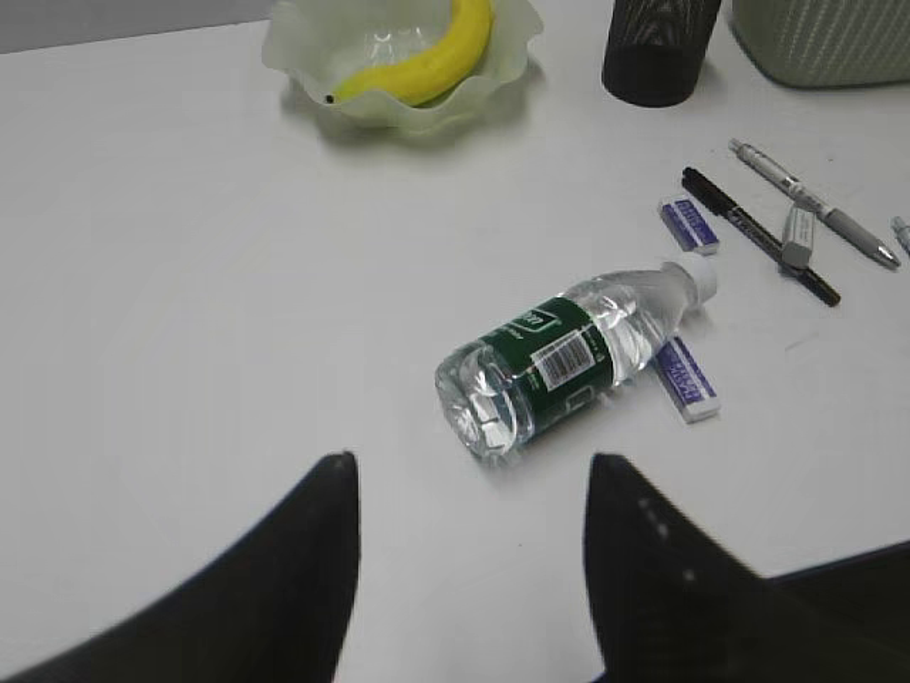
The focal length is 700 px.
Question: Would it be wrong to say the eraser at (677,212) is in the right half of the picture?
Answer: no

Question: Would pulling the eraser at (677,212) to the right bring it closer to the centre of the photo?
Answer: no

